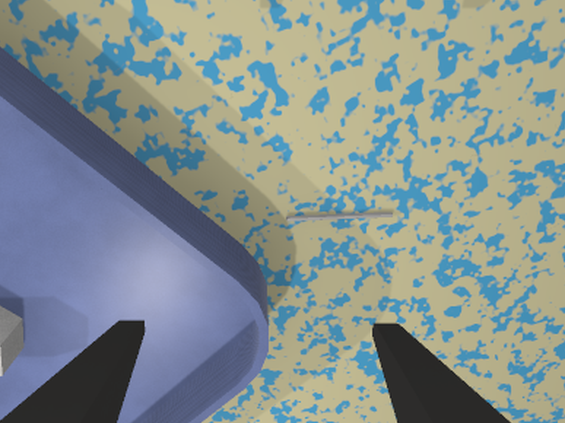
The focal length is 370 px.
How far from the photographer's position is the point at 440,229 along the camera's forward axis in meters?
0.207

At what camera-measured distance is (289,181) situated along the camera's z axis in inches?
7.44

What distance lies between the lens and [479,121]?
0.596 feet

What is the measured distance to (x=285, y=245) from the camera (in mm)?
206

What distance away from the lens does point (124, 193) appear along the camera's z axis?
0.150 metres

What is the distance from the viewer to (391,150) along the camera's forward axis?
185mm

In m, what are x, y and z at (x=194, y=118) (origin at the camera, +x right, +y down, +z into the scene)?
(-0.042, -0.045, 0.171)

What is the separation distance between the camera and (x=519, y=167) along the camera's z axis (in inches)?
7.63

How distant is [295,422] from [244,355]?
8.9cm

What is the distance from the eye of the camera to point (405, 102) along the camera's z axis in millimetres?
175

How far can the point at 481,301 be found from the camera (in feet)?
0.757

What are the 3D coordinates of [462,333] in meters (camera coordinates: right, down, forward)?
(0.109, 0.073, 0.241)

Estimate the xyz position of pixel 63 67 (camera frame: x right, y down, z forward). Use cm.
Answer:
(-10.0, -6.6, 15.7)
